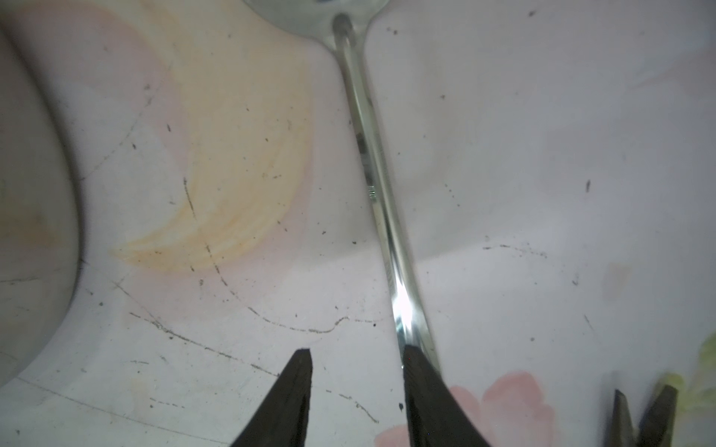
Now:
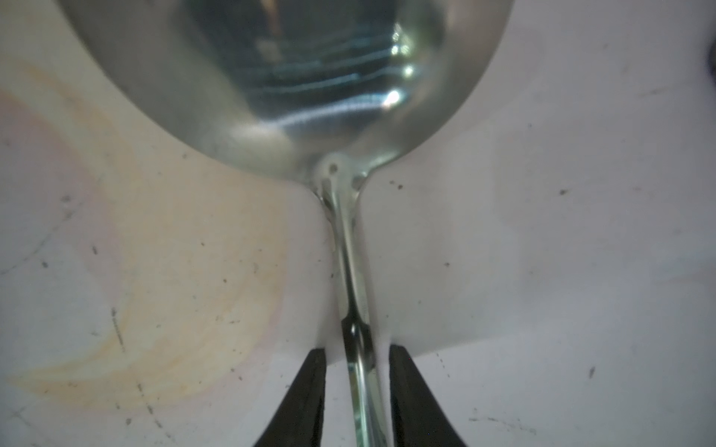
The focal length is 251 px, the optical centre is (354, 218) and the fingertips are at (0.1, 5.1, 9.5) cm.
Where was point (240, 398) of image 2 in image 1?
[287, 248]
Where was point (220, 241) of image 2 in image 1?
[260, 104]
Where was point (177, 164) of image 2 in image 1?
[224, 43]
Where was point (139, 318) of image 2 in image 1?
[204, 184]
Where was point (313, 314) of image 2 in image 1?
[338, 160]
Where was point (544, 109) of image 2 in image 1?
out of view
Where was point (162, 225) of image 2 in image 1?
[216, 97]
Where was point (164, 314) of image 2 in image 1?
[222, 177]
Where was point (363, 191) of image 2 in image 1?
[366, 40]
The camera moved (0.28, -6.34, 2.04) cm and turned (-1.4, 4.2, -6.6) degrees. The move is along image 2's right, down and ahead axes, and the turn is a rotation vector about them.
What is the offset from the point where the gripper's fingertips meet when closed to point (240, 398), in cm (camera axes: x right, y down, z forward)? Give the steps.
Same point in image 1: (287, 248)
Lens distortion: small
With the camera's turn undone = (287, 248) rotated by (1.4, -4.2, 6.6) degrees = (264, 233)
Parallax in y = 233 - 398 = -165 px
Pixels from centre = 233 - 218 = 15 px
Depth = (focal length · move down - pixels from centre · move ahead) / parallax = (251 · (-6.34) - 15 · 2.04) / (-165) = (-1591.34 - 30.6) / (-165) = -1621.94 / (-165) = 9.8 cm
Right of the camera ≈ -4.5 cm
Down from the camera ≈ 6.6 cm
Offset = (right, down, depth) - fingertips = (-4.5, 6.6, 9.8) - (0.1, 5.1, 9.5) = (-4.6, 1.5, 0.3) cm
If I closed now, would that point be between the fingertips? maybe
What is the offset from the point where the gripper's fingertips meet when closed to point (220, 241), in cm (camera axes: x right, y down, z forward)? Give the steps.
Same point in image 1: (260, 104)
Lens distortion: small
With the camera's turn undone = (260, 104) rotated by (1.4, -4.2, 6.6) degrees = (252, 81)
Parallax in y = 81 - 241 = -160 px
Pixels from centre = 81 - 218 = -137 px
Depth = (focal length · move down - pixels from centre · move ahead) / parallax = (251 · (-6.34) - (-137) · 2.04) / (-160) = (-1591.34 - (-279.48)) / (-160) = -1311.86 / (-160) = 8.2 cm
Right of the camera = (x - centre x) · depth / focal length = (220 - 354) · 8.2 / 251 = -4.4 cm
Down from the camera = (y - centre y) · depth / focal length = (241 - 218) · 8.2 / 251 = 0.8 cm
Offset = (right, down, depth) - fingertips = (-4.4, 0.8, 8.2) - (0.1, 5.1, 9.5) = (-4.5, -4.3, -1.3) cm
If I closed now, would that point be between the fingertips? no
